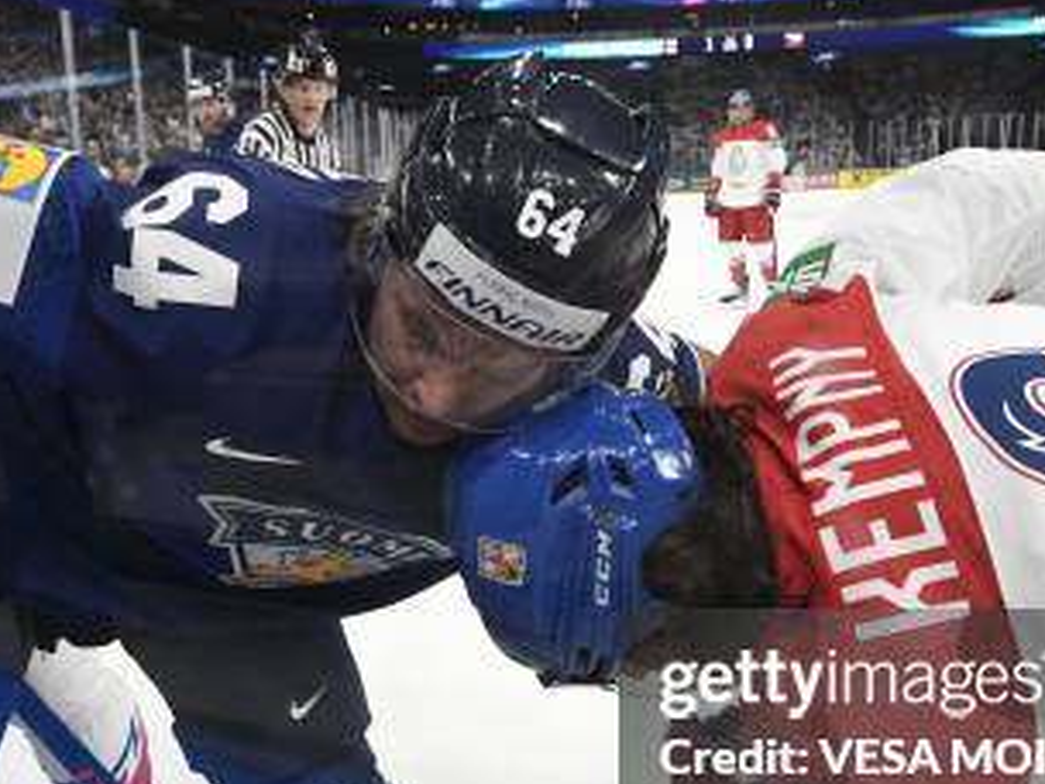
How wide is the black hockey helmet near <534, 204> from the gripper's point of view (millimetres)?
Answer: 224 mm
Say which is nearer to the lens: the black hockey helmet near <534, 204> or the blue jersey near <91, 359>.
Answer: the black hockey helmet
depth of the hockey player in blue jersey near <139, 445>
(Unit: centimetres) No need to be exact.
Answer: 150 cm
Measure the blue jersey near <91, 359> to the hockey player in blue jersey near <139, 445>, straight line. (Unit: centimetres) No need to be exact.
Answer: 10 cm
